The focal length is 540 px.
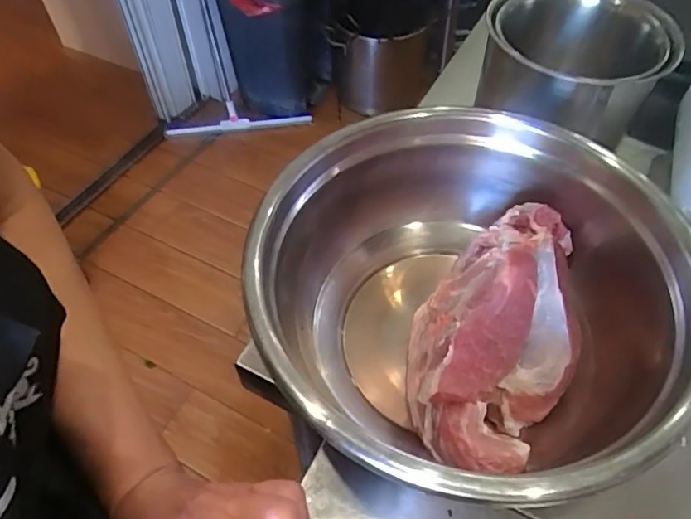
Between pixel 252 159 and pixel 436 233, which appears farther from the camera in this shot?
pixel 252 159

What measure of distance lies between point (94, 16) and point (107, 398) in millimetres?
1706

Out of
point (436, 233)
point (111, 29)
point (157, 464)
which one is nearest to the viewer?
point (157, 464)

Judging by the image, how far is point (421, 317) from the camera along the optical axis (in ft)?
1.372

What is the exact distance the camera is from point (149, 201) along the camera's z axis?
56.92 inches

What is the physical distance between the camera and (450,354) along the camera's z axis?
1.089 feet

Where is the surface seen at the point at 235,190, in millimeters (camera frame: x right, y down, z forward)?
(-308, -194, 1512)

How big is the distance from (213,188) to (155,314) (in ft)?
1.316

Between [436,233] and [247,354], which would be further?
[436,233]

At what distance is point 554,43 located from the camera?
2.062 feet

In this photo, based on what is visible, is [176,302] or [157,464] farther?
[176,302]

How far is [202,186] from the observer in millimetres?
1505

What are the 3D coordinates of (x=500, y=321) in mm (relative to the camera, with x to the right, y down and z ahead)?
(103, 41, 356)

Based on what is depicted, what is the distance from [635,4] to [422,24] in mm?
1074

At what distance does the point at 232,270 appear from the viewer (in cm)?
136.4

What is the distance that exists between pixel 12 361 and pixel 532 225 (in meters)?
0.344

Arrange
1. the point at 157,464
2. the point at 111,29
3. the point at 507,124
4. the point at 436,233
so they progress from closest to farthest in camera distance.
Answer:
the point at 157,464
the point at 507,124
the point at 436,233
the point at 111,29

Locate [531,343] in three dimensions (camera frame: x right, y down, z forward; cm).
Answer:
(12.3, 5.6, 35.6)

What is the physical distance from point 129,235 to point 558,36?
1.137 meters

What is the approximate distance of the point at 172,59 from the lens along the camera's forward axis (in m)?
1.501

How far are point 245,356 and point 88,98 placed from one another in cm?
142.5

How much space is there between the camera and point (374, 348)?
441 mm

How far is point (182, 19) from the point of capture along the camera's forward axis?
4.743 feet
